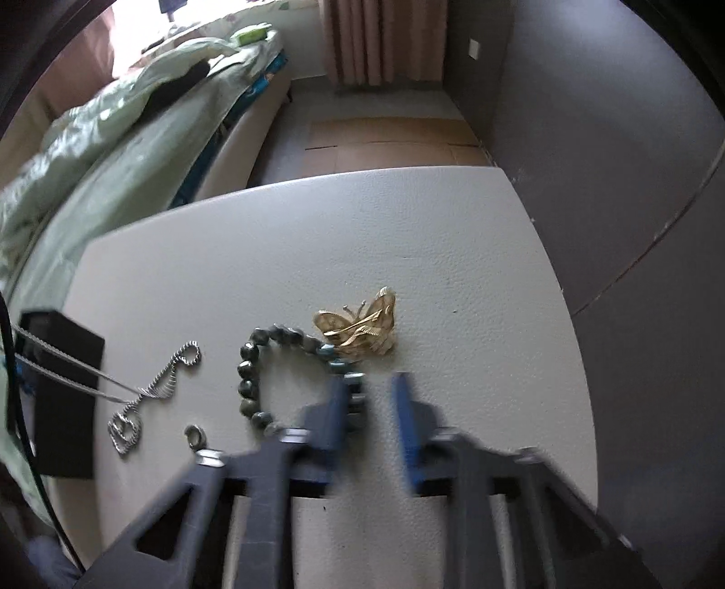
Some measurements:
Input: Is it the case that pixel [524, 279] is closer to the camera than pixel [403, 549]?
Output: no
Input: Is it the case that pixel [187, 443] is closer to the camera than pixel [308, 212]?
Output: yes
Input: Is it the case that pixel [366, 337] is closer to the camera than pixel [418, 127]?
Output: yes
